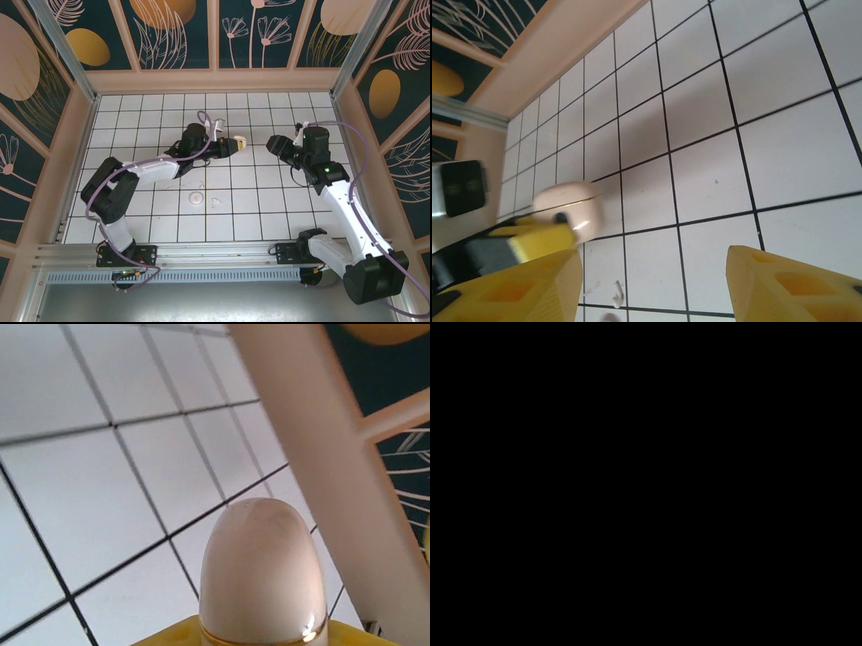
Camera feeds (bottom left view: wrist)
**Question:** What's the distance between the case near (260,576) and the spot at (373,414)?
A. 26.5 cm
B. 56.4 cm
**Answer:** B

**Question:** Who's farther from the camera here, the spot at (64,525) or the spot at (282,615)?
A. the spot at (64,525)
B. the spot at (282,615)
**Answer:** A

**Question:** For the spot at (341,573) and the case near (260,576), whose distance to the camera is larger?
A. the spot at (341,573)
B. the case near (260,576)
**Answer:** A

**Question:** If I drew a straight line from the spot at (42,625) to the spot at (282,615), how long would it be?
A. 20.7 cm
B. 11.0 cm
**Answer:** A

